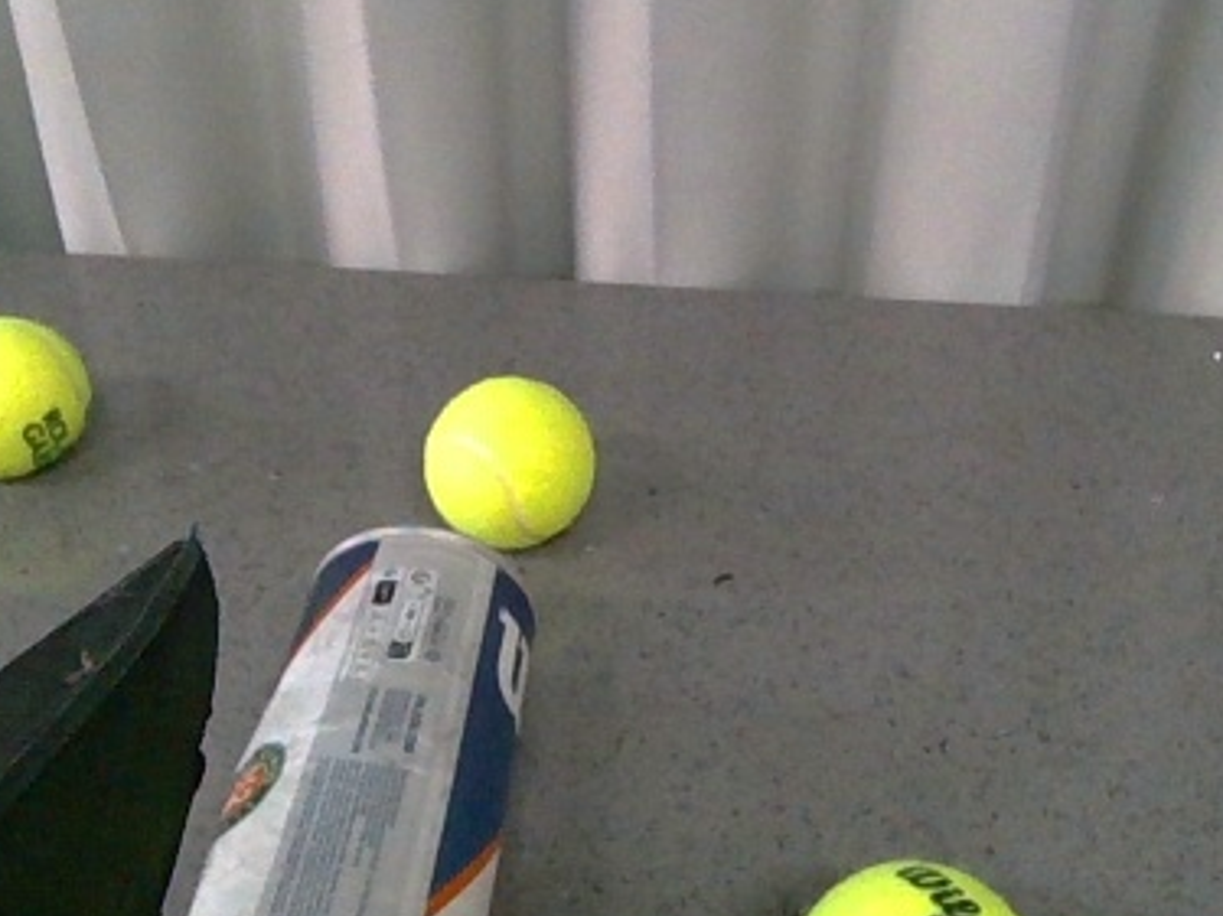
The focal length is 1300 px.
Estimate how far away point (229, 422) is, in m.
0.60
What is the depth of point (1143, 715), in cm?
45.3
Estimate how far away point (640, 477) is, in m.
0.57
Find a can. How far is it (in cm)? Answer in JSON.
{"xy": [344, 898], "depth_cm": 31.0}
